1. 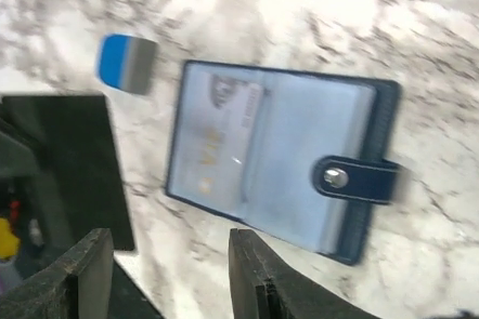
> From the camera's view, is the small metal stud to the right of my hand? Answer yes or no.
Yes.
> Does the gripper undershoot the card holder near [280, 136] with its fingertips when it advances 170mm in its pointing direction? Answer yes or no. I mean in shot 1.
No.
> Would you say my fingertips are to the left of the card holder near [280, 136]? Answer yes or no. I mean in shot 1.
Yes.
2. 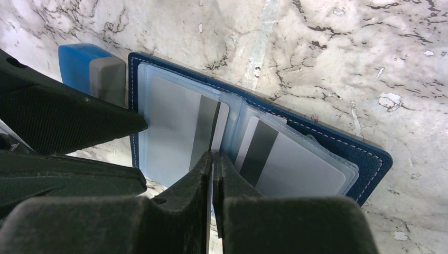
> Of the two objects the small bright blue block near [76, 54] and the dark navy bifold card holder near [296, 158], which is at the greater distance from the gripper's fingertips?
small bright blue block
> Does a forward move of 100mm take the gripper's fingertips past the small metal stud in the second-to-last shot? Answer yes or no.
Yes.
